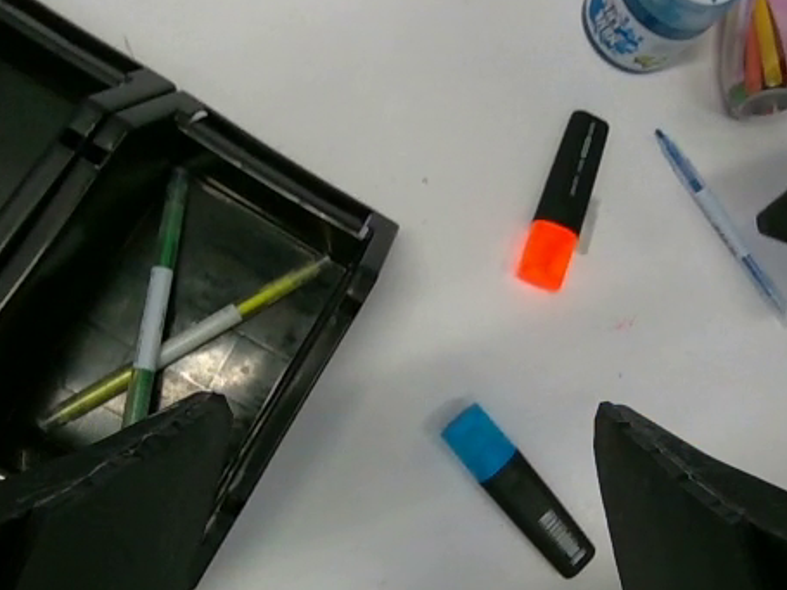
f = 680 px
**hmm, the blue-capped highlighter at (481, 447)... left of my hand or right?**
Pretty sure it's right.

**What's the approach distance from the fingertips to the thin green pen at (140, 391)?**
Around 9.1 centimetres forward.

**What's the fingertip-to-target distance if the target is the black organiser tray at (28, 312)?**
Around 19.2 centimetres to the black organiser tray at (28, 312).

**side-to-side offset of the thin green pen at (140, 391) from fingertips**
12.7 centimetres left to line up with the thin green pen at (140, 391).

